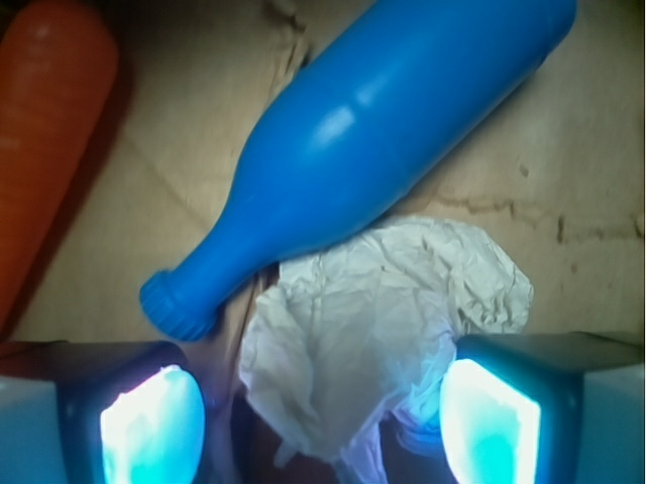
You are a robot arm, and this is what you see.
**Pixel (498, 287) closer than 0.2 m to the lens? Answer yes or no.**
Yes.

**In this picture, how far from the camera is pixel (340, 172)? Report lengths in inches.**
Estimated at 2.4 in.

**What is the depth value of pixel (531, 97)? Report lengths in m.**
About 0.083 m from the camera.

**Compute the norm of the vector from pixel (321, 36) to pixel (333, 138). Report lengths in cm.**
Roughly 4.5 cm.

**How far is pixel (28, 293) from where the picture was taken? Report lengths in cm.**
It's about 9.3 cm away.

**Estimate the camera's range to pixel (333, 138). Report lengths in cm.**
6.0 cm or so.

